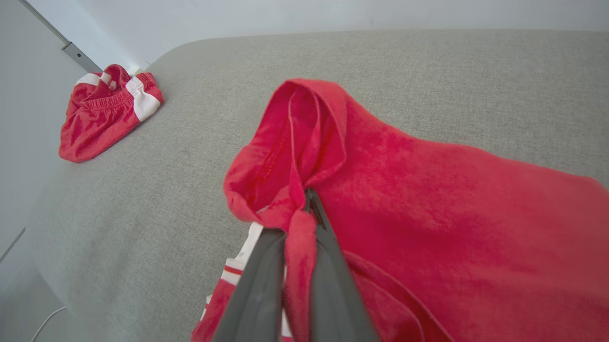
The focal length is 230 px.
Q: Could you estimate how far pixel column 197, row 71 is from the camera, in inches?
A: 14.4 in
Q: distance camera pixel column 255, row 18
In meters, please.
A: 0.541 m
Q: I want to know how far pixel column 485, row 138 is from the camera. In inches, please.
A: 6.8 in
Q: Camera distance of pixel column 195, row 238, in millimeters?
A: 213 mm
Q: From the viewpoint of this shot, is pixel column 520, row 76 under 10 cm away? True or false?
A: False
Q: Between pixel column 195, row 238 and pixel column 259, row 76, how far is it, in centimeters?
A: 21.5 cm
